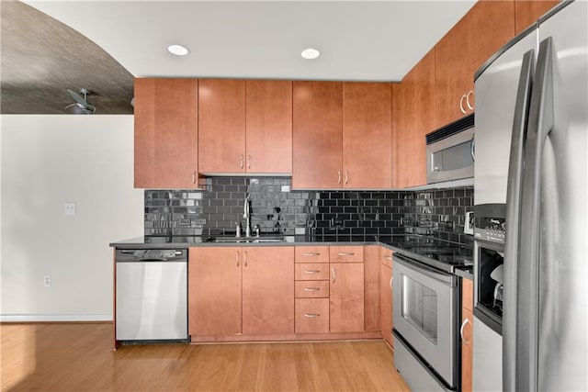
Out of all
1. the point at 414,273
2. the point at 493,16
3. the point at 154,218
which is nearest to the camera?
the point at 493,16

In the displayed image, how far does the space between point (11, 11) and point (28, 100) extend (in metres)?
2.35

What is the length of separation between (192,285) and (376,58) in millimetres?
2459

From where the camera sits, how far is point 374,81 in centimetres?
307

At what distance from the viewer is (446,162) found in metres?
2.16

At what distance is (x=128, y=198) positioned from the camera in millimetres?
3398

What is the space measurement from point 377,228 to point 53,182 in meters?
3.50

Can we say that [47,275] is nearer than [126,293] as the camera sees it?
No

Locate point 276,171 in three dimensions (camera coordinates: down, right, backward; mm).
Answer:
(-236, -170, -3020)

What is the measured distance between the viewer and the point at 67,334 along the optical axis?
3021mm

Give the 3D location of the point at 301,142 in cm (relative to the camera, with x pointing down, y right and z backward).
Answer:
(-51, 7, -303)

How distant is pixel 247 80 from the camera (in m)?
3.01

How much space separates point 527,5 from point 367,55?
49.9 inches

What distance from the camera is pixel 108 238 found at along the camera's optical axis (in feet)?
11.2

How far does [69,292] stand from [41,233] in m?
0.70

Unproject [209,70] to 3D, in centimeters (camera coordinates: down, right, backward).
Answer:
(-112, -75, -282)

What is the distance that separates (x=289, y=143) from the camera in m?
3.02

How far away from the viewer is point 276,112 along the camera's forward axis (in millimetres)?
3012

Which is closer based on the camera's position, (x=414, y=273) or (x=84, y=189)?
(x=414, y=273)

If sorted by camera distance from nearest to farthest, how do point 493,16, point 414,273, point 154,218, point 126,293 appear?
1. point 493,16
2. point 414,273
3. point 126,293
4. point 154,218

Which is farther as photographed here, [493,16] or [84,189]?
[84,189]

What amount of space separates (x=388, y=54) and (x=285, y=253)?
186 centimetres

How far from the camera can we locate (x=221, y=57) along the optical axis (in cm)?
258
